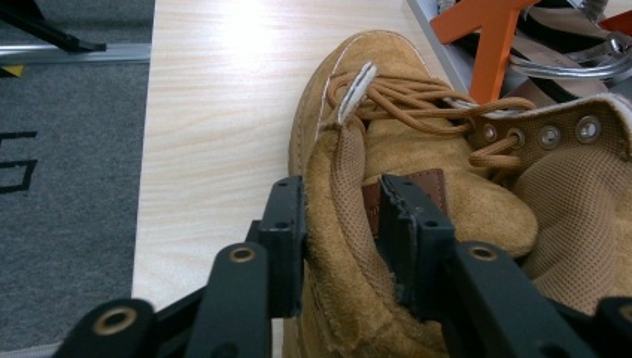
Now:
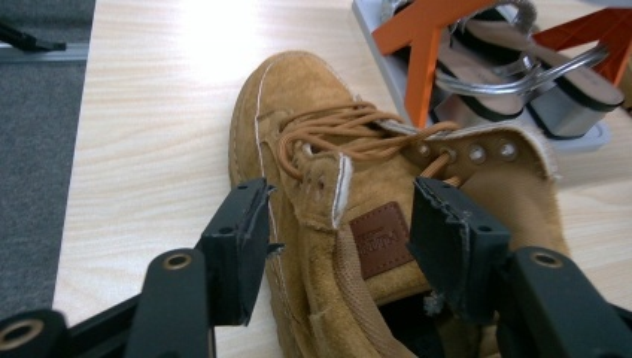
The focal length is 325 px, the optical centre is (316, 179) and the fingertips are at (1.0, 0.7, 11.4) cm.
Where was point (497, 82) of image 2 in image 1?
[577, 67]
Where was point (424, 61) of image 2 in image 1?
[496, 46]
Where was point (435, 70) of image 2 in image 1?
[510, 55]
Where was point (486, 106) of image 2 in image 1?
[566, 90]
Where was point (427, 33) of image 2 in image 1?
[502, 16]
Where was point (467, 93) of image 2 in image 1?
[545, 76]
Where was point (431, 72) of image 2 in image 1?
[505, 57]
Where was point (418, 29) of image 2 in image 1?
[490, 12]
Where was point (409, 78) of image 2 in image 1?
[476, 65]
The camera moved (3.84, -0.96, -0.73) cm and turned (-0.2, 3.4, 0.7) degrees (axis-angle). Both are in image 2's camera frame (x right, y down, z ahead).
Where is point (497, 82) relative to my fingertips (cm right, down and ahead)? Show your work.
Same point in image 1: (577, 67)
Lens distortion: small
With the camera's turn undone = (577, 67) rotated by (0.2, -3.4, -0.7) degrees = (546, 68)
Disparity in x = 546 - 497 = 49 px
Pixels from centre = 546 - 316 = 230 px
Depth = (focal length * move right - pixels from centre * move ahead) / disparity = (325 * 3.84 - 230 * (-0.73)) / 49 = (1248 - (-167.9)) / 49 = 1415.9 / 49 = 28.9 cm
Right of the camera ≈ 16.2 cm
Down from the camera ≈ -8.7 cm
From the fingertips = (right, down, depth) - fingertips = (16.2, -8.7, 28.9) - (1.0, 0.7, 11.4) = (15.2, -9.4, 17.5) cm
Between the fingers? no
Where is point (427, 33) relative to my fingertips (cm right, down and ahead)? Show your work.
Same point in image 1: (502, 16)
Lens distortion: small
With the camera's turn undone = (502, 16) rotated by (0.2, -3.4, -0.7) degrees = (476, 18)
Disparity in x = 476 - 427 = 49 px
Pixels from centre = 476 - 316 = 160 px
Depth = (focal length * move right - pixels from centre * move ahead) / disparity = (325 * 3.84 - 160 * (-0.73)) / 49 = (1248 - (-116.8)) / 49 = 1364.8 / 49 = 27.9 cm
Right of the camera ≈ 9.7 cm
Down from the camera ≈ -12.7 cm
From the fingertips = (right, down, depth) - fingertips = (9.7, -12.7, 27.9) - (1.0, 0.7, 11.4) = (8.7, -13.4, 16.5) cm
Between the fingers? no
